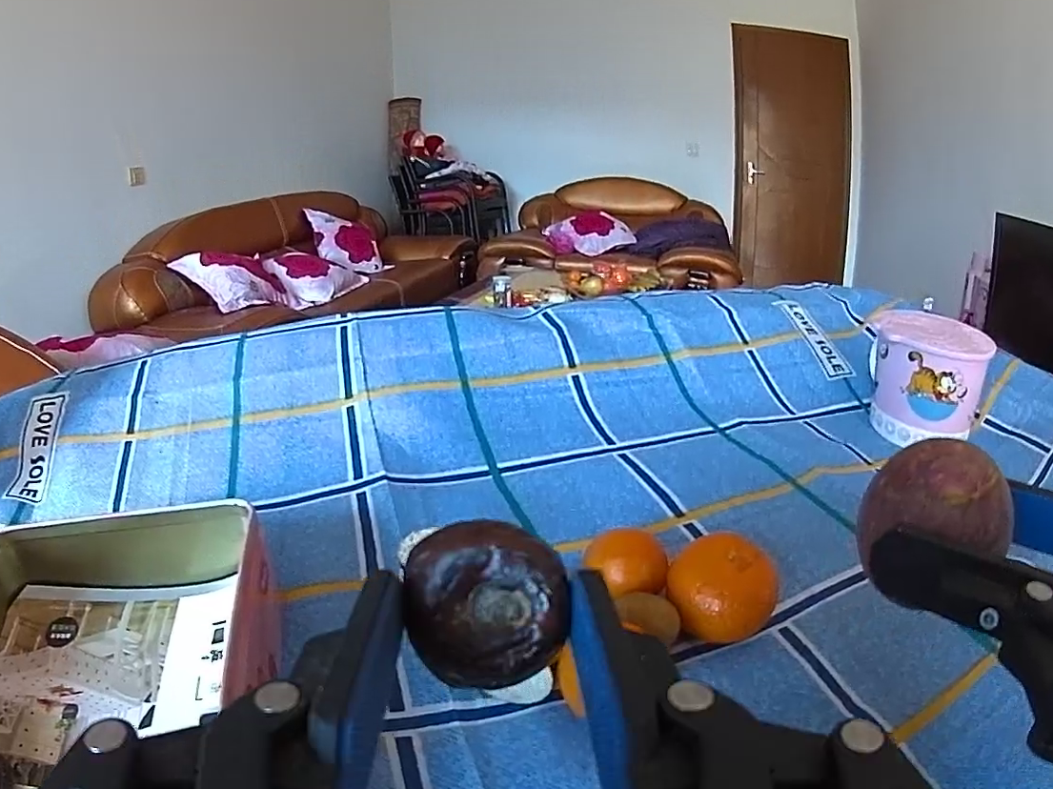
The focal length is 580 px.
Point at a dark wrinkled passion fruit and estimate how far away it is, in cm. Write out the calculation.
Pixel: (484, 616)
Opposite edges: (480, 519), (494, 690)
Apparent size = sqrt((494 - 480)**2 + (690 - 519)**2) = 172 px
Actual size ~ 3.7 cm
Depth = focal length * actual size / apparent size = 580 * 3.7 / 172 = 12.5 cm
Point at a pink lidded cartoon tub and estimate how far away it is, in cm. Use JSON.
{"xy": [930, 374], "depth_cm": 31.0}
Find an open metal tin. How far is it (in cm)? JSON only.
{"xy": [51, 550], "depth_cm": 22.1}
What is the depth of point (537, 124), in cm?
382.5
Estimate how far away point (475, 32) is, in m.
3.644
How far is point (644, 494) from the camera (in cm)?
30.8
